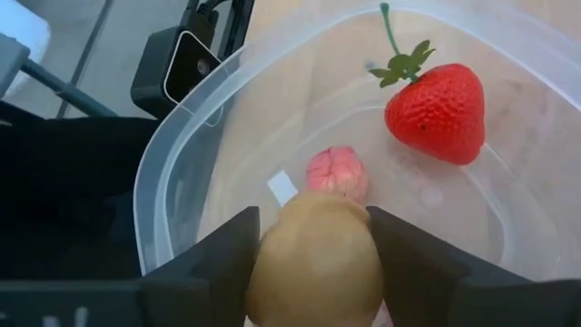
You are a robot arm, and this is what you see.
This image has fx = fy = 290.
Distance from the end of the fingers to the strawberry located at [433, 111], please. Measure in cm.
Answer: 6.0 cm away.
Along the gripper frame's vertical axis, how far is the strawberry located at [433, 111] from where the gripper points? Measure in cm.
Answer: Move 3.6 cm up.
